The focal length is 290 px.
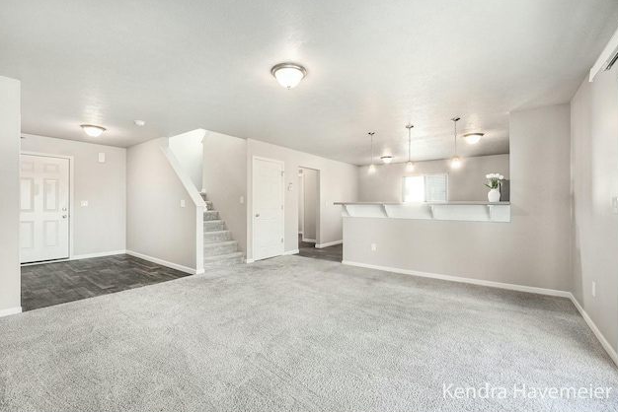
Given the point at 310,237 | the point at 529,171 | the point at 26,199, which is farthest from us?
the point at 310,237

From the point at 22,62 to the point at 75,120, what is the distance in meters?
1.98

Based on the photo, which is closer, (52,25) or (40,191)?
(52,25)

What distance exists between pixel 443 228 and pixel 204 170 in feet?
17.1

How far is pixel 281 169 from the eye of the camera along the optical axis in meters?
6.20

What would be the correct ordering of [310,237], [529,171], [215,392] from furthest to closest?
[310,237] > [529,171] > [215,392]

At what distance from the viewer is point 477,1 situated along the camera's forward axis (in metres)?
1.79

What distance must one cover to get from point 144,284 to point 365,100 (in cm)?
392

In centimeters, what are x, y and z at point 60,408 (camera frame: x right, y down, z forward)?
(-139, 114, 160)

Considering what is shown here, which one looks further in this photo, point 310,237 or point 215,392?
point 310,237

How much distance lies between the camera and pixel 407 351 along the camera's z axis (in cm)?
222

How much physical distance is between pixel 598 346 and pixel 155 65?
4486mm

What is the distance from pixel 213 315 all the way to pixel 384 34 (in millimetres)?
2967

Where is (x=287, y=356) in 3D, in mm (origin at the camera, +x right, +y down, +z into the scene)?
(-160, 1132, 2152)

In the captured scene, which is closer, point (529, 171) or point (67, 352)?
point (67, 352)

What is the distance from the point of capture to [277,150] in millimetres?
6111

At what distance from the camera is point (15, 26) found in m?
2.03

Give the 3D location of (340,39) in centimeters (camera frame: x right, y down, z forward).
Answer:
(24, -128, 221)

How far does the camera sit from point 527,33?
211 cm

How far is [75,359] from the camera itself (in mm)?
2107

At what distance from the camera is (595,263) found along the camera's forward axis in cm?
265

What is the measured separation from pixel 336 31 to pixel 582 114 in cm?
283

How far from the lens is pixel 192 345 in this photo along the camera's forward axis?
232cm
